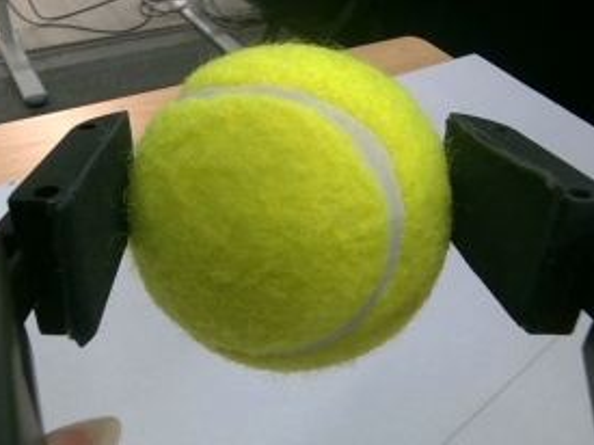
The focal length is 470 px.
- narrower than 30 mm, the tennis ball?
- no
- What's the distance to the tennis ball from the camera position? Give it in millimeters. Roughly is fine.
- 83 mm
